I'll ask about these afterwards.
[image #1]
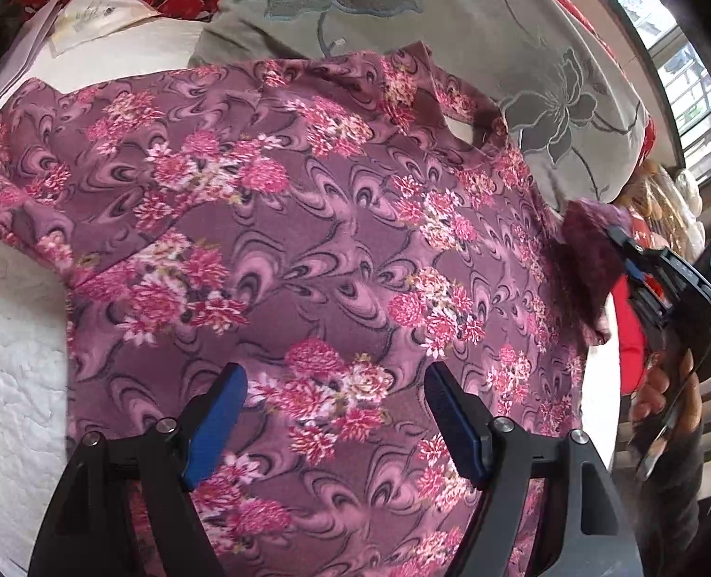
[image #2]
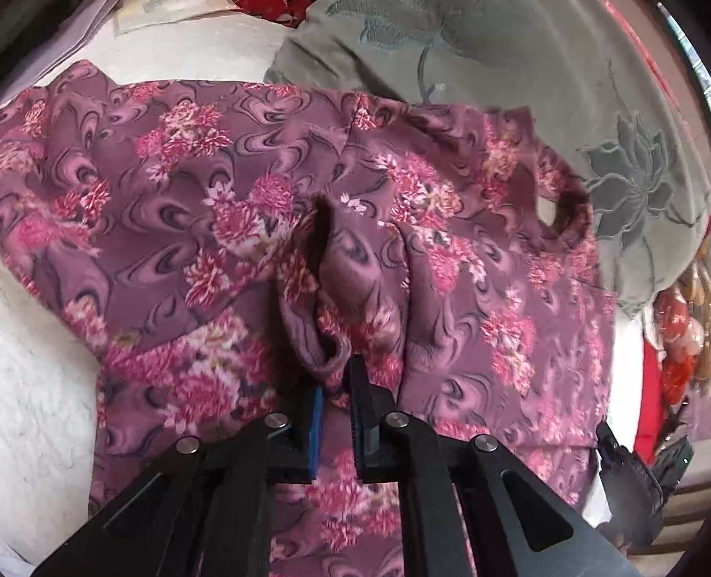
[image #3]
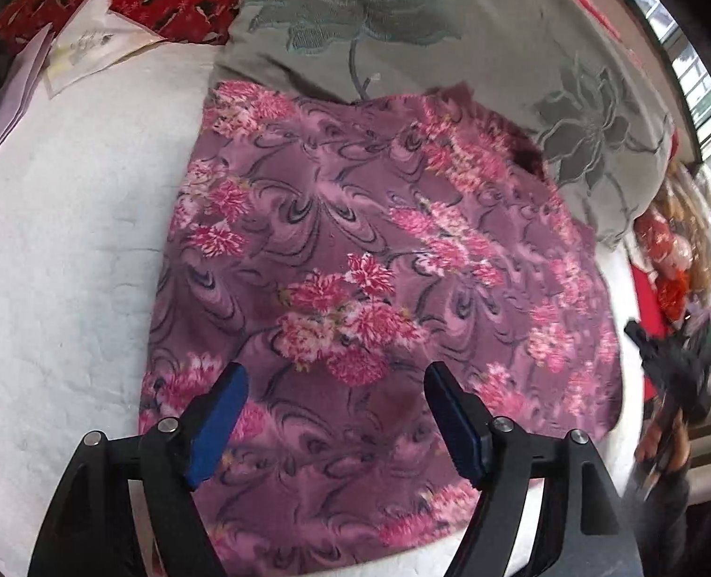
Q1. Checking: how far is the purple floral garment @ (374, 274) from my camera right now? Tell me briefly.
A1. 138 mm or so.

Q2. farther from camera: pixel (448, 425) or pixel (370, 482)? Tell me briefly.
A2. Pixel (370, 482) is farther.

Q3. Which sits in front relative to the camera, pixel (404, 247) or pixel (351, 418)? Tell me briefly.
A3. I'd say pixel (351, 418).

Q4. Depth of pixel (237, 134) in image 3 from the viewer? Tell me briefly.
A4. Roughly 141 mm.

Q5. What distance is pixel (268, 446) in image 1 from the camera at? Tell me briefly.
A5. Close to 102 mm.

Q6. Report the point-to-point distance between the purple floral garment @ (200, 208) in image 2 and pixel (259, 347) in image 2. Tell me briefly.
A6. I get 65 mm.

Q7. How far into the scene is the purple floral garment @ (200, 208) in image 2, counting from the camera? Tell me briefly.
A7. 110 mm, roughly.

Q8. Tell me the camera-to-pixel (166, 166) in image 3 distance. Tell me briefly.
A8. I'd say 125 mm.

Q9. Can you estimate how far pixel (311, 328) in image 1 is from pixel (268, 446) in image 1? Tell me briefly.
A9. About 56 mm.

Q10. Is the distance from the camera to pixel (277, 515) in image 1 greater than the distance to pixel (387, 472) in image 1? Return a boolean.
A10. False

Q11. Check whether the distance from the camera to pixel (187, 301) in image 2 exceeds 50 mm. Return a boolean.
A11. True

